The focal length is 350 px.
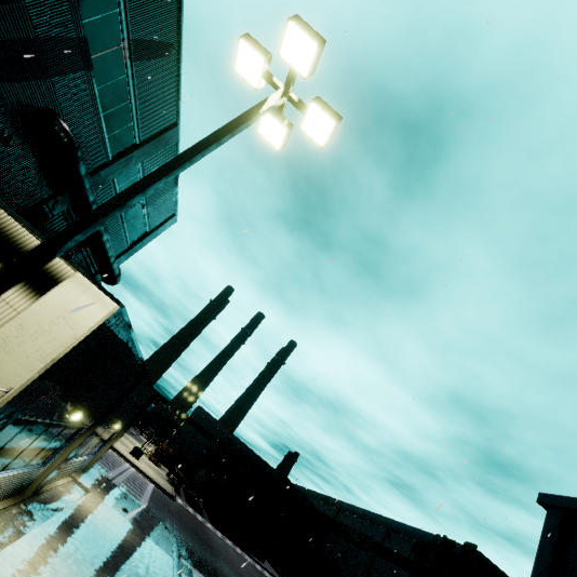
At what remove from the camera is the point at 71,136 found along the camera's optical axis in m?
12.7

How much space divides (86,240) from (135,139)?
6.14 m

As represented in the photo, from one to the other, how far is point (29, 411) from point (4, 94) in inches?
382

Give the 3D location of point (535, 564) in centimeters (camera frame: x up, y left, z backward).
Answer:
(-1685, -1503, -1964)

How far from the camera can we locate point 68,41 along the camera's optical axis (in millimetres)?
11382

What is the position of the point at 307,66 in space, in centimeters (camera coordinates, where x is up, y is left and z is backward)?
(392, -35, -639)

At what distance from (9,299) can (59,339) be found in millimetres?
1181

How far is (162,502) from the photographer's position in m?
28.5

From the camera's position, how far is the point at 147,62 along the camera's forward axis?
47.2ft

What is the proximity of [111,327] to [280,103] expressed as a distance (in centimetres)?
543

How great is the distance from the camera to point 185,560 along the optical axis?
18.3 metres

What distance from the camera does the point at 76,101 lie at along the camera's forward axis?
511 inches

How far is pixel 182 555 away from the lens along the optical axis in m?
18.6

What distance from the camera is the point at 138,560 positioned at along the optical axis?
41.6 feet

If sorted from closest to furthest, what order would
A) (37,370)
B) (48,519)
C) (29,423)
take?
(37,370), (29,423), (48,519)

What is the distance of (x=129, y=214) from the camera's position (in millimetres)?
21015

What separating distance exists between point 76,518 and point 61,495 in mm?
1956

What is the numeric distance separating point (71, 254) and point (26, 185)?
18.3 feet

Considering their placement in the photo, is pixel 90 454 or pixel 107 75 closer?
pixel 107 75

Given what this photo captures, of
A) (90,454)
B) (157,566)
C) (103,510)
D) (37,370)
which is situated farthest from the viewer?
(90,454)

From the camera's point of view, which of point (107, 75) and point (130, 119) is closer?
point (107, 75)

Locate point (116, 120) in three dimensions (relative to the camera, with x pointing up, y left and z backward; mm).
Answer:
(7027, 7266, -15294)

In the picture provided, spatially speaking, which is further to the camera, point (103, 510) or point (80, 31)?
point (103, 510)
